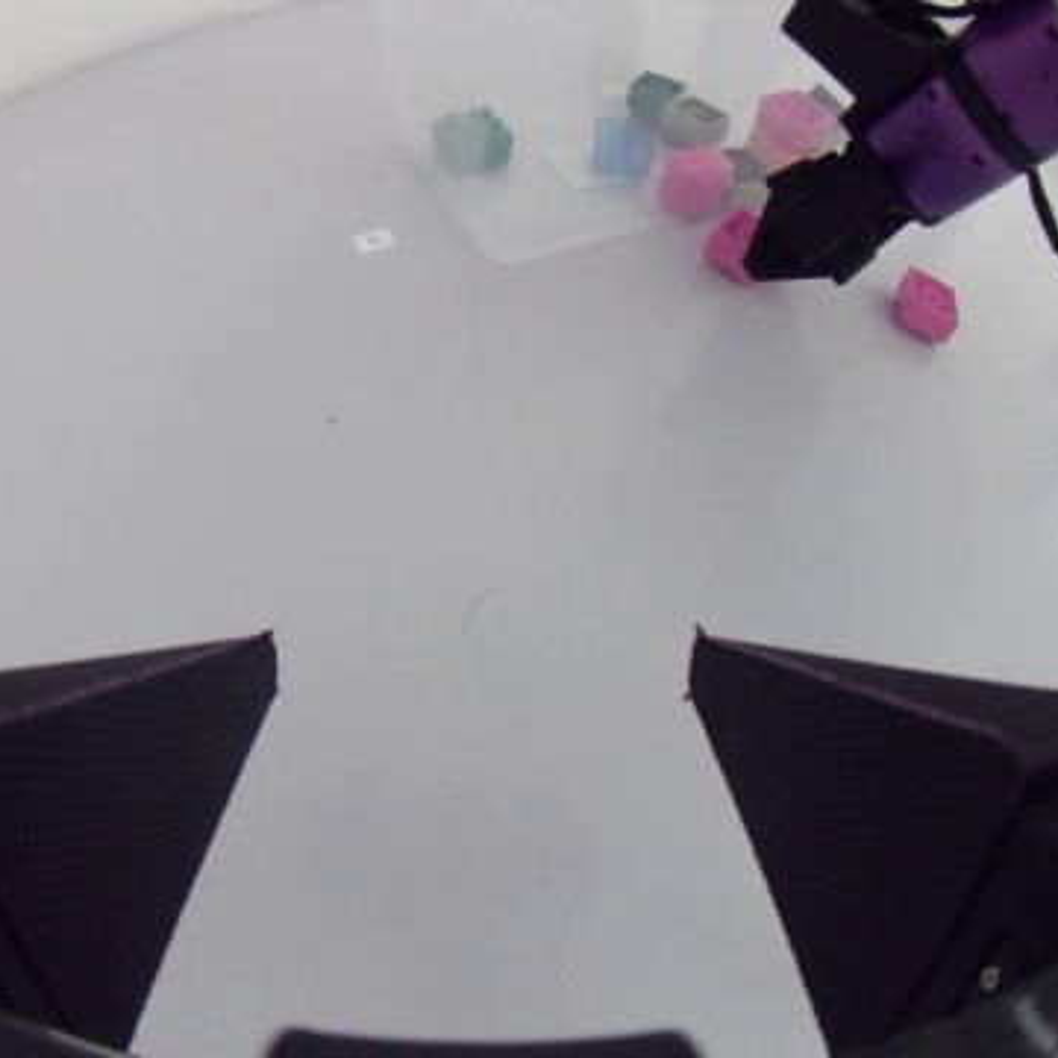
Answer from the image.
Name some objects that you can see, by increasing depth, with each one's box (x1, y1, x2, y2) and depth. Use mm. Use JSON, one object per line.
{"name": "pink cube", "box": [893, 267, 958, 344], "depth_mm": 284}
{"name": "pink cube", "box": [705, 209, 758, 285], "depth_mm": 294}
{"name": "pink cube", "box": [658, 147, 735, 220], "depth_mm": 308}
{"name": "gray cube", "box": [726, 179, 770, 217], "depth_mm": 321}

